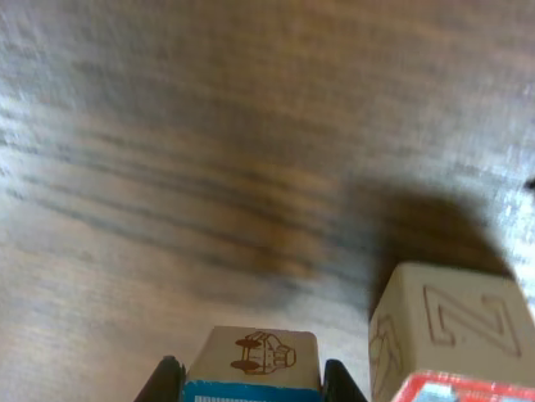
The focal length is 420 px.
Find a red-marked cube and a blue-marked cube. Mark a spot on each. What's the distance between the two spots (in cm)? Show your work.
Red-marked cube: pixel (465, 353), depth ≈ 8.5 cm
Blue-marked cube: pixel (254, 401), depth ≈ 7.8 cm
Offset in the image plane ≈ 4.4 cm
Depth offset = 8.5 - 7.8 = 0.7 cm
Straight-line distance = √(offset in the image plane² + depth offset²) = √(4.4² + 0.7²) = 4.5 cm
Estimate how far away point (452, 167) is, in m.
0.084
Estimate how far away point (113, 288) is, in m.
0.130
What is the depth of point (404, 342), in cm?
8.9
